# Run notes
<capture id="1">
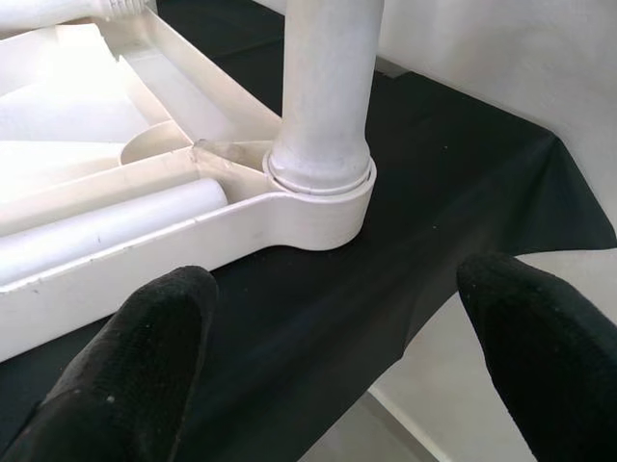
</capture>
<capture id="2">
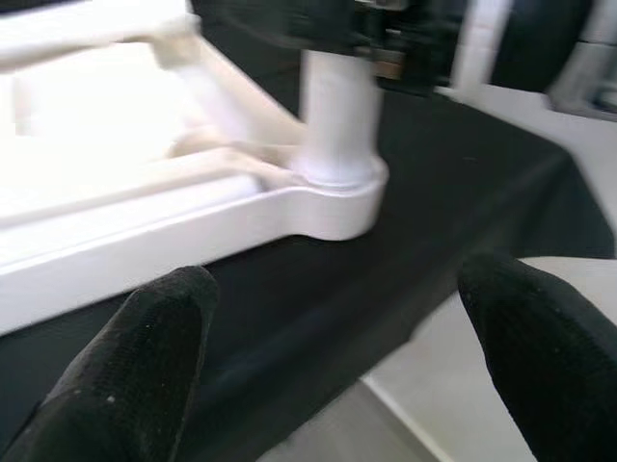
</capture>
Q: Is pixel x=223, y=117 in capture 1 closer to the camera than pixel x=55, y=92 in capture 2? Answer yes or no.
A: yes
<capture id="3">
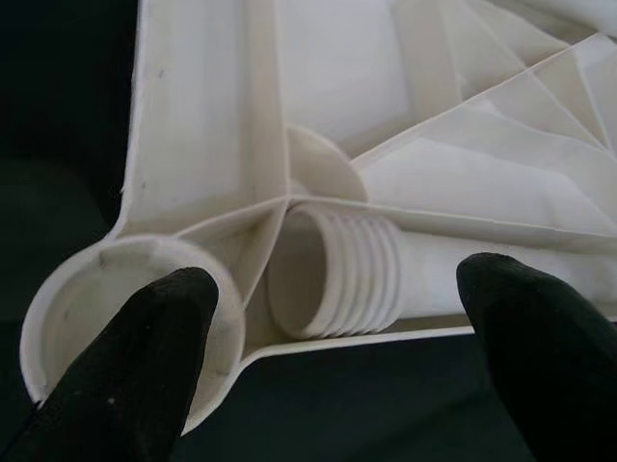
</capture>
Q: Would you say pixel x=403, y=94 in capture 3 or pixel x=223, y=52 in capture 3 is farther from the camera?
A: pixel x=403, y=94 in capture 3
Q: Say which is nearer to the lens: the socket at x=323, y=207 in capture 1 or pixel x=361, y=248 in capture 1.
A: the socket at x=323, y=207 in capture 1
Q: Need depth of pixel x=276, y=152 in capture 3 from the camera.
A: around 16.5 centimeters
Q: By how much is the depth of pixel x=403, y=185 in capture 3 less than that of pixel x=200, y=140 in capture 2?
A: 4.7 centimeters
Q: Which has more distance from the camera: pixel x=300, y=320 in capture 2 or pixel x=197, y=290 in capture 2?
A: pixel x=300, y=320 in capture 2
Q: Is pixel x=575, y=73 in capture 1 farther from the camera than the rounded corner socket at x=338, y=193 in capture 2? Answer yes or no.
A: yes
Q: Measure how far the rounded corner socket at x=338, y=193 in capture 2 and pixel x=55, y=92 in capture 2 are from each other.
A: around 28.8 centimeters
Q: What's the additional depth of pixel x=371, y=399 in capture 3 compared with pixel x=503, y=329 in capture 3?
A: around 10.4 centimeters
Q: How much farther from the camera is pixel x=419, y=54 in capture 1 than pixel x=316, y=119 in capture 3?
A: 19.3 centimeters
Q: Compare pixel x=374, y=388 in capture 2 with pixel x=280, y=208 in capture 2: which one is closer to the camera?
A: pixel x=280, y=208 in capture 2
